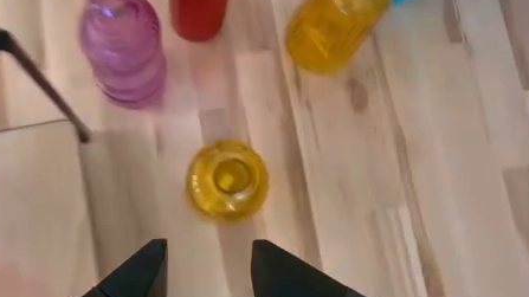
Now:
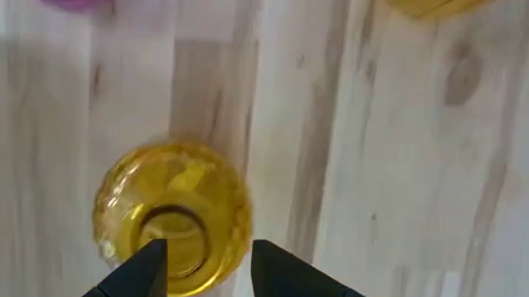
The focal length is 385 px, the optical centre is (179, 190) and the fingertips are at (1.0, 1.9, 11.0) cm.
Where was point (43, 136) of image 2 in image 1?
[133, 180]
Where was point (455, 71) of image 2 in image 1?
[353, 95]
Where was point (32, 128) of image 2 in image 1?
[126, 177]
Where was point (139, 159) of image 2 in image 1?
[199, 158]
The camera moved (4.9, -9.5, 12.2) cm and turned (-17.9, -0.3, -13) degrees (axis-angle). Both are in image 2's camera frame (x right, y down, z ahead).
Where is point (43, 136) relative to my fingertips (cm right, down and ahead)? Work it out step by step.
Match in image 1: (133, 180)
Lens distortion: small
Without the rotation = (133, 180) rotated by (17.9, 0.3, 13) degrees = (150, 45)
Shift in x = 150 - 43 = 107 px
Pixels from centre = 150 - 179 = -29 px
Depth = (focal length × move right - pixels from centre × move ahead) / shift = (385 × 4.9 - (-29) × 12.2) / 107 = (1886.5 - (-353.8)) / 107 = 2240.3 / 107 = 20.9 cm
Right of the camera = (x - centre x) × depth / focal length = (43 - 179) × 20.9 / 385 = -7.4 cm
Down from the camera = (y - centre y) × depth / focal length = (136 - 190) × 20.9 / 385 = -2.9 cm
Offset = (right, down, depth) - fingertips = (-7.4, -2.9, 20.9) - (1.0, 1.9, 11.0) = (-8.4, -4.8, 9.9) cm
If I closed now, would that point be between the fingertips? no
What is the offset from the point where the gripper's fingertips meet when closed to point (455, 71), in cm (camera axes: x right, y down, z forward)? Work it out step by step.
Match in image 1: (353, 95)
Lens distortion: small
Without the rotation = (353, 95) rotated by (17.9, 0.3, 13) degrees = (410, 3)
Shift in y = 3 - 71 = -68 px
Pixels from centre = 3 - 190 = -187 px
Depth = (focal length × move down - pixels from centre × move ahead) / shift = (385 × (-9.5) - (-187) × 12.2) / (-68) = (-3657.5 - (-2281.4)) / (-68) = -1376.1 / (-68) = 20.2 cm
Right of the camera = (x - centre x) × depth / focal length = (455 - 179) × 20.2 / 385 = 14.5 cm
Down from the camera = (y - centre y) × depth / focal length = (71 - 190) × 20.2 / 385 = -6.2 cm
Offset = (right, down, depth) - fingertips = (14.5, -6.2, 20.2) - (1.0, 1.9, 11.0) = (13.5, -8.1, 9.2) cm
If I closed now, would that point be between the fingertips? no
